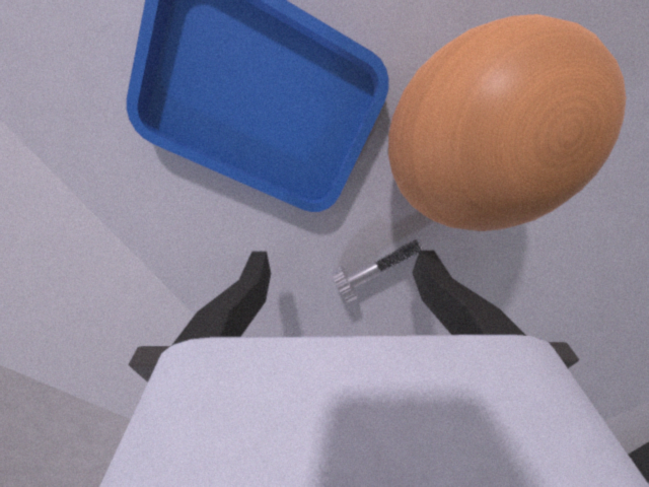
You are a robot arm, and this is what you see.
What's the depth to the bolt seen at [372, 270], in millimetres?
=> Around 132 mm.
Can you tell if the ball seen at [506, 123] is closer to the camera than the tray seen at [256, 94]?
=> Yep.
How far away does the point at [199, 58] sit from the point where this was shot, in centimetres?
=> 10.5 cm.
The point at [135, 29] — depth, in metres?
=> I'd estimate 0.104 m.
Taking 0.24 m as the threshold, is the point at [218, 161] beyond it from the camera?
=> Nope.
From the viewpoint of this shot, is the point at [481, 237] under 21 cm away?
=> Yep.
